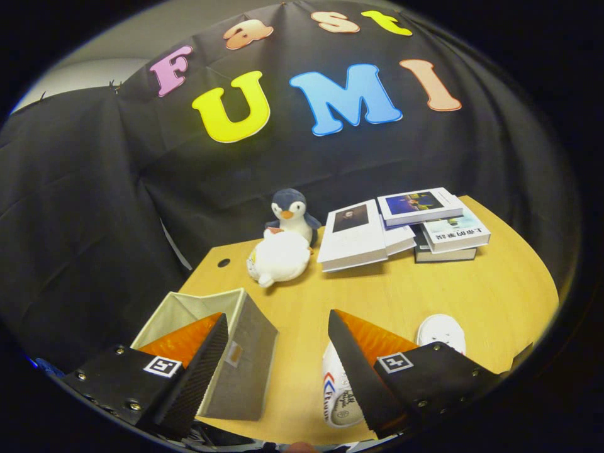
How far does the toy penguin at <291, 212> lie from the point of view of this shot, in centimetres?
Answer:
59.3
Need depth of point <370, 189> from the camera. Use centimetres.
Answer:
77.1
From where this photo was taken, how far away is the storage box at <240, 365>, in centimetres?
Answer:
21.8
The white plush at <279, 257> is how far from the camera, in centimetres?
Answer:
51.2
